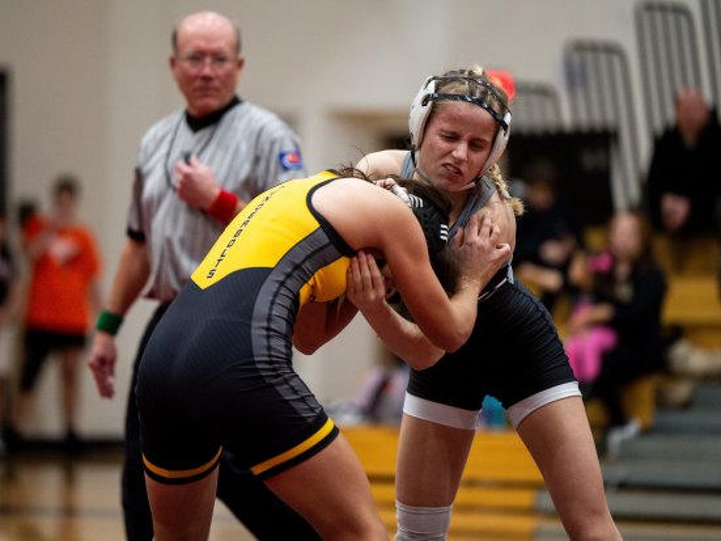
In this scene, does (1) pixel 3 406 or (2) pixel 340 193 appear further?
(1) pixel 3 406

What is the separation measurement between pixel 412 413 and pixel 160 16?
13.0 meters

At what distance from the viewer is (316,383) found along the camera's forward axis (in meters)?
20.7

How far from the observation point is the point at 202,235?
318 inches

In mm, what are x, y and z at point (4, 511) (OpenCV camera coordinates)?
(-1778, 1203, 13489)

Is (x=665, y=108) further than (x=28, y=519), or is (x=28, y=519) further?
(x=665, y=108)

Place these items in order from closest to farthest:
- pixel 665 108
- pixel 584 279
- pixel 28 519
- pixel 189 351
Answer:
pixel 189 351, pixel 28 519, pixel 584 279, pixel 665 108

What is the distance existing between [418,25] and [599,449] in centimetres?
637

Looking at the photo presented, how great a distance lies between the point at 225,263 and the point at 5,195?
14.7 m

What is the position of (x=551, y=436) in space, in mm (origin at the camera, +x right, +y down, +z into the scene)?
(475, 413, 6726)

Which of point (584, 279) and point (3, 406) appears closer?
point (584, 279)

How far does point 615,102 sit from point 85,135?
3.90 m

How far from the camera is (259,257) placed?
220 inches

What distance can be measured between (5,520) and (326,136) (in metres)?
8.06

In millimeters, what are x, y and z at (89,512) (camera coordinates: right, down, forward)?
(-1347, 1204, 13437)

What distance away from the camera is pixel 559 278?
15.9 m

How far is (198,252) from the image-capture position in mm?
8114

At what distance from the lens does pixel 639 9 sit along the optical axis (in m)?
18.9

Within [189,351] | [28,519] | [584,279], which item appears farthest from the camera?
[584,279]

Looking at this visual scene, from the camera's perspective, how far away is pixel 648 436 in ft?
48.9

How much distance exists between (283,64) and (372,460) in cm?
560

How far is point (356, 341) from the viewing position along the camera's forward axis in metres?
21.5

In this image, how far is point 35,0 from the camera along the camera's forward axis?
19907 mm
